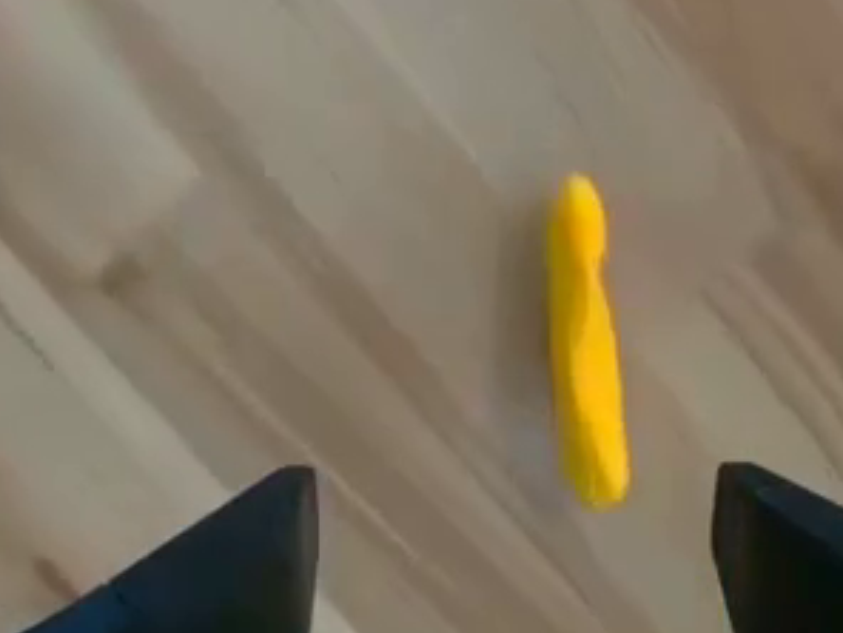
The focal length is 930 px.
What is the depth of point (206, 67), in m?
0.191
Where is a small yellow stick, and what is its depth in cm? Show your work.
Location: (585, 349)
Opposite edges: (565, 178), (600, 513)
Size in the image = √((600 - 565)² + (513 - 178)²) = 337 px
Actual size ≈ 6.8 cm
Distance = focal length · actual size / size in the image = 930 · 6.8 / 337 = 18.8 cm
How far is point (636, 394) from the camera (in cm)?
19.7
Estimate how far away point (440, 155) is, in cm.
19.0
